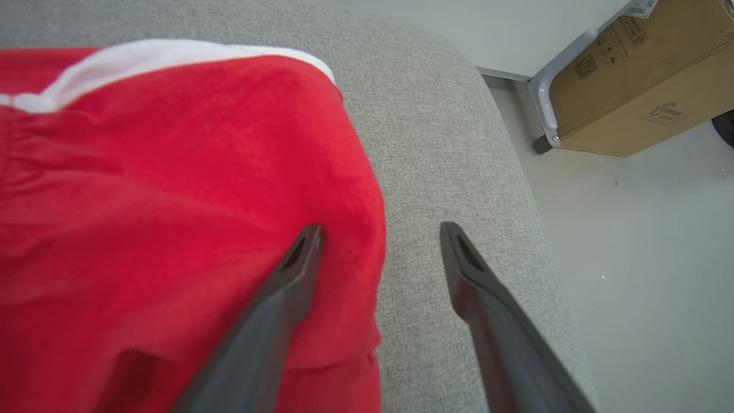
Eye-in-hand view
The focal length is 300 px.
Calculate the distance from the cardboard box @ (646,70) to the point at (441,200). Roughly is fine. Write numbers in words. seventy-five centimetres
Which sits closer to the camera, the point at (380,78) or the cardboard box @ (646,70), in this frame? the point at (380,78)
Tell me: the point at (441,200) or the point at (498,356), which is nearer the camera? the point at (498,356)
Please compare the point at (467,302) and the point at (583,303) and say which is nearer to the camera. the point at (467,302)
From the camera, how far is the point at (666,94)? Roughly is fine. Write numbers in words. sixty-one centimetres
Depth of the point at (483,48) from the viewer? Roughly is fine. Write numbers in words. sixty-six centimetres
